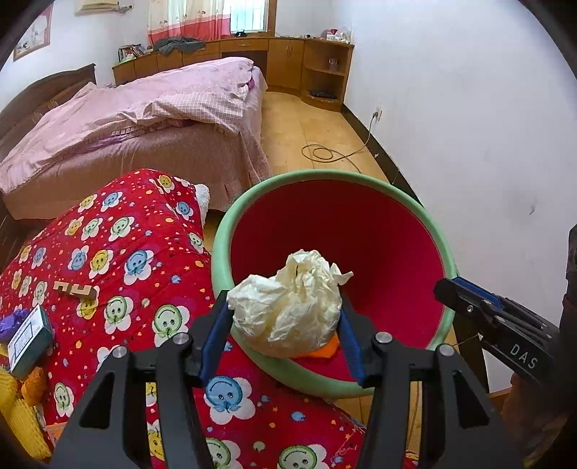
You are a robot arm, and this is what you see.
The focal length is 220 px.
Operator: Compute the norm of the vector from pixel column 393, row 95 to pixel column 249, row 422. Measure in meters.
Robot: 1.635
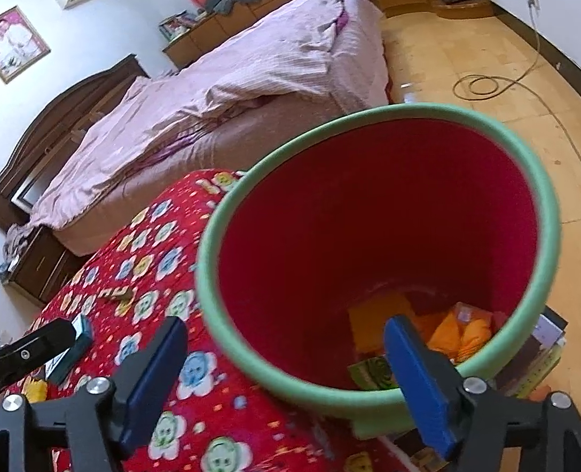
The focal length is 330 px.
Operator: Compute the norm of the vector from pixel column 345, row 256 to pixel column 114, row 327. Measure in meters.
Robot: 0.271
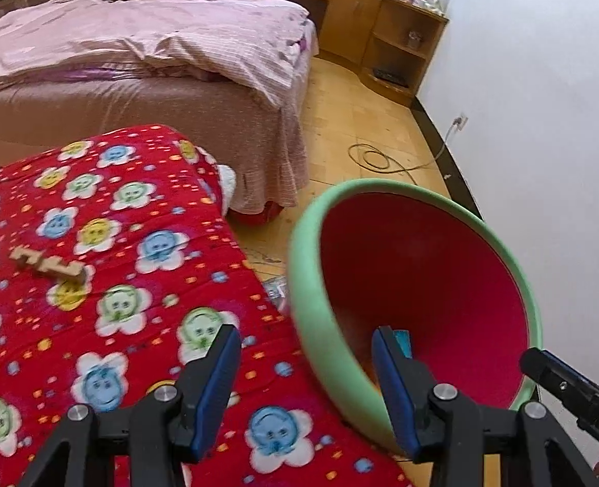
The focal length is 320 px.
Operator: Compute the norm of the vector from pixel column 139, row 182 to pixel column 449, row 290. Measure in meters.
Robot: 0.346
